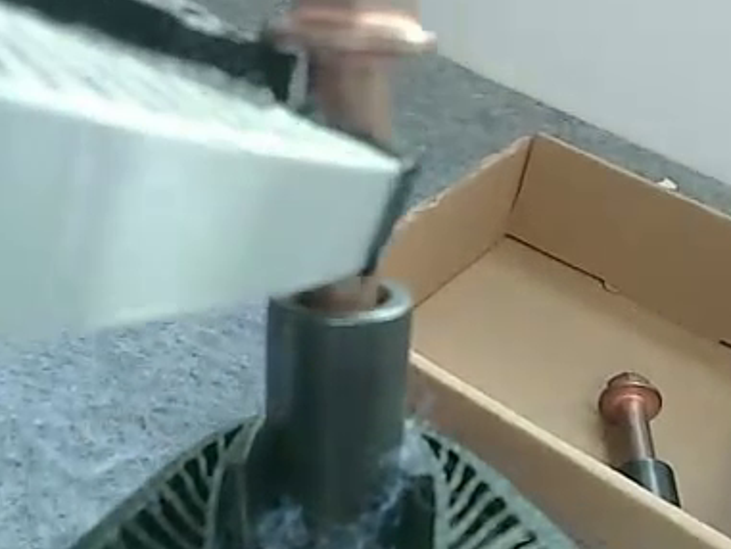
Prompt: How far would I have to move to get from the point at <670, 455> to the point at <277, 509> in a straight line, in metres? Format: JSON
Response: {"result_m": 0.215}

Prompt: Find the distance between the point at <352, 494> and the camera. Answer in metres. Format: JSON
Response: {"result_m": 0.107}

Prompt: How far is the point at <179, 525> located from the point at <626, 143>, in metres? Format: JSON
Response: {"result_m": 0.429}

Prompt: Depth reading at the point at <277, 509>, in metres? Format: JSON
Response: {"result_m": 0.111}

Prompt: ok so the point at <643, 346> and the point at <626, 143>, which one is further away from the camera in this shot
Format: JSON
Response: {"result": "point at <626, 143>"}

Prompt: From this vantage point, how far off is the point at <179, 525>, in metres? Format: JSON
Response: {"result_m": 0.100}

